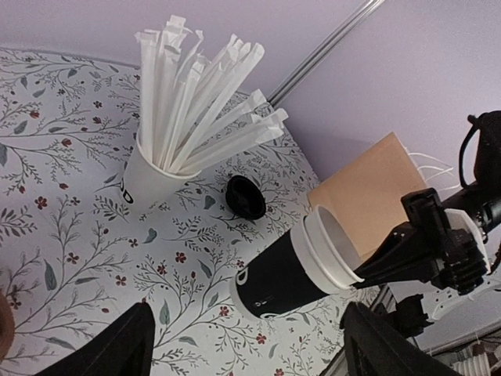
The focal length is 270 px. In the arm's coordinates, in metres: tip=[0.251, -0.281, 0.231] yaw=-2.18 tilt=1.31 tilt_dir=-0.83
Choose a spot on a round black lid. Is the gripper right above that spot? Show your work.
Round black lid: at (246, 196)
Going straight down, the gripper lands at: (111, 350)
Error right in the picture ≈ 0.168 m
Error up in the picture ≈ 0.312 m
Picture right, in the arm's axes = (cos(yaw), sin(yaw)) = (cos(-2.18), sin(-2.18)) = (-0.572, -0.820)
Picture up, in the arm's axes = (-sin(yaw), cos(yaw)) = (0.820, -0.572)
Move = error right × picture right + error up × picture up = 0.168 × (-0.572, -0.820) + 0.312 × (0.820, -0.572) = (0.160, -0.316) m
New position = tip + move = (0.251, -0.281) + (0.160, -0.316) = (0.411, -0.597) m
Length of the move = √(0.160² + (-0.316)²) = 0.354 m
Lined up (within 0.02 m)? 0.354 ≥ 0.02, so no
